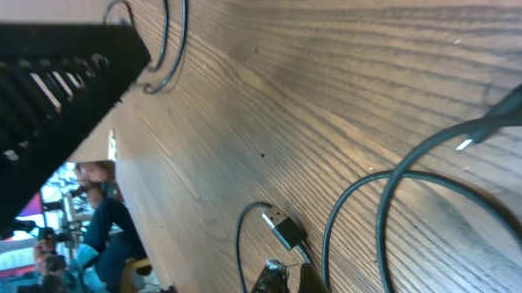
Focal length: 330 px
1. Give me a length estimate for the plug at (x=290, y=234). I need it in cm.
Roughly 3.2 centimetres at its longest.
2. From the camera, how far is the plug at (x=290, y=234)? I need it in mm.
213 millimetres from the camera.
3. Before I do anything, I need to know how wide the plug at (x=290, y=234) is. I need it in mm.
Probably around 16 millimetres.
